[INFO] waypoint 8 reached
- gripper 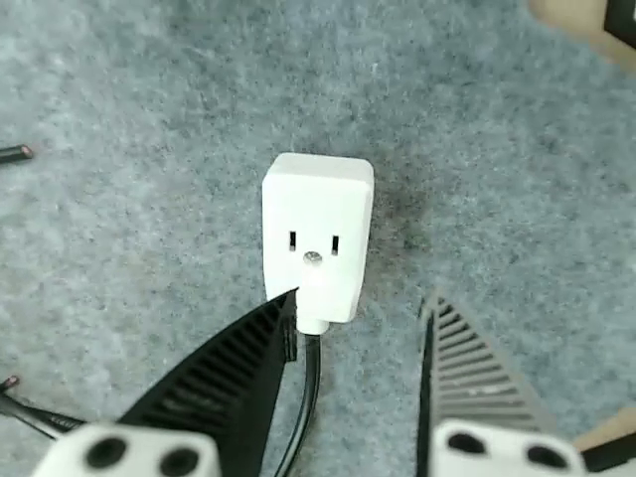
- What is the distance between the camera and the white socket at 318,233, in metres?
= 0.121
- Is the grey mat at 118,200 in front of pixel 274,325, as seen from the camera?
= no
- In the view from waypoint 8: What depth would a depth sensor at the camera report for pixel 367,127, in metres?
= 0.133
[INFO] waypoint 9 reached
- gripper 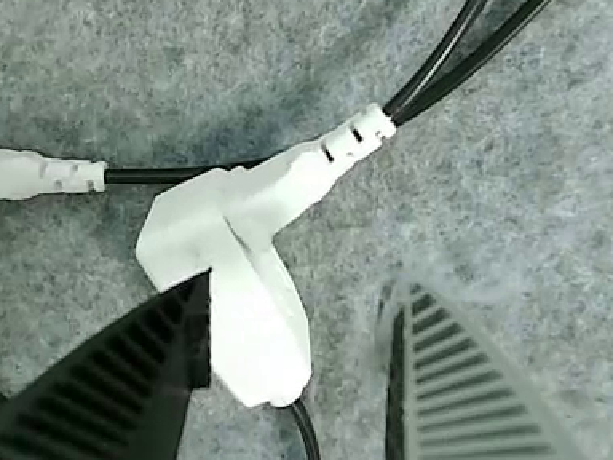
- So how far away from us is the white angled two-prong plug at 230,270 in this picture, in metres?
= 0.145
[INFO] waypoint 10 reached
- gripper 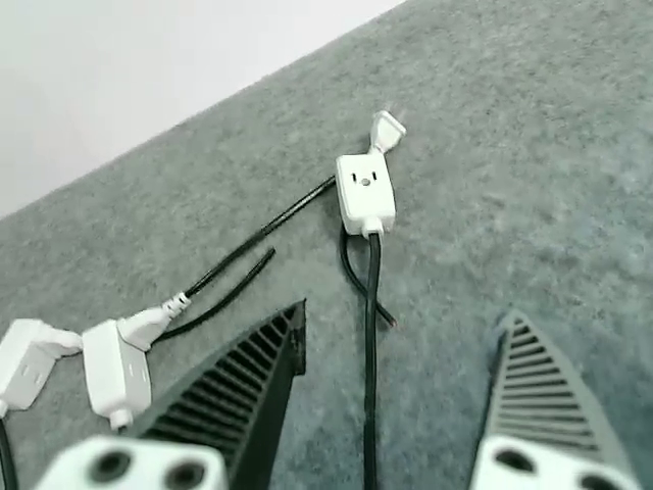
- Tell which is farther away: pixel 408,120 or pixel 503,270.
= pixel 408,120
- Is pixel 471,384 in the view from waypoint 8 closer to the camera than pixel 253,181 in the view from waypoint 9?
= yes
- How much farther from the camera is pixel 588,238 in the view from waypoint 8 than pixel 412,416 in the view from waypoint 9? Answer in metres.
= 0.045
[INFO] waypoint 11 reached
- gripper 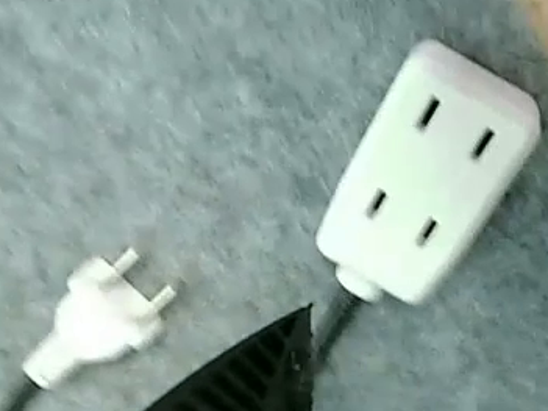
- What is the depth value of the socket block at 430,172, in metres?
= 0.142
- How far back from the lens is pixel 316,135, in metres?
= 0.163
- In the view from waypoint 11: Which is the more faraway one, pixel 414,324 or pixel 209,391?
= pixel 414,324
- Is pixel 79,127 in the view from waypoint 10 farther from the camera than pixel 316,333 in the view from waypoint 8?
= yes
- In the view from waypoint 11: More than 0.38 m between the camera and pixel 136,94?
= no
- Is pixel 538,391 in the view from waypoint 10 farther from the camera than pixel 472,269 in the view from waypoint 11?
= no
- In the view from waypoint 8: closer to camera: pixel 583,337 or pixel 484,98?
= pixel 484,98
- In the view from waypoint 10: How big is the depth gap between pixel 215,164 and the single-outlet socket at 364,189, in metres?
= 0.110
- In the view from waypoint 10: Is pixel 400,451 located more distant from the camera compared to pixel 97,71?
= no
